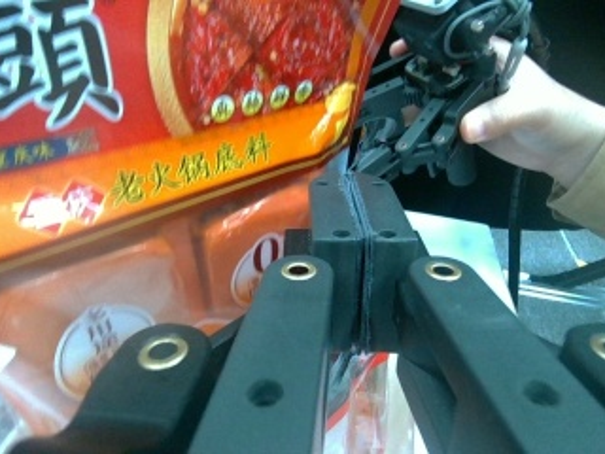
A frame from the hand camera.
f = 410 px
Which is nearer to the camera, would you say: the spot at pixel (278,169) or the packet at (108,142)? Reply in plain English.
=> Of the spot at pixel (278,169) and the packet at (108,142), the camera is closer to the packet at (108,142).
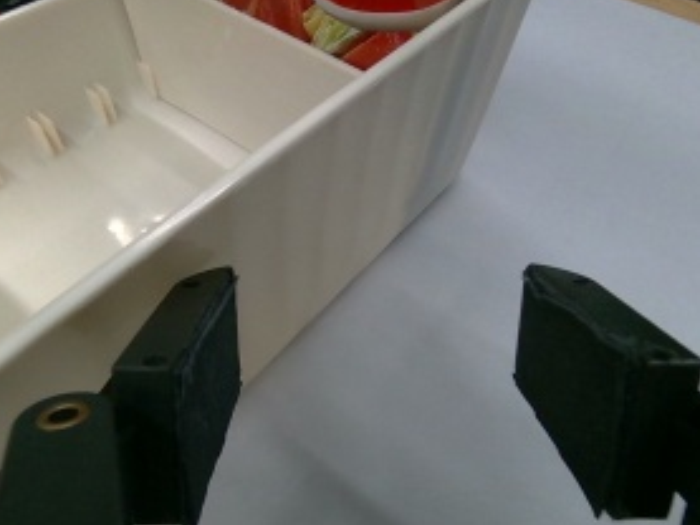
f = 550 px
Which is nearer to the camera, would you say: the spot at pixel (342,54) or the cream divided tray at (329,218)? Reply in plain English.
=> Of the spot at pixel (342,54) and the cream divided tray at (329,218), the camera is closer to the cream divided tray at (329,218).
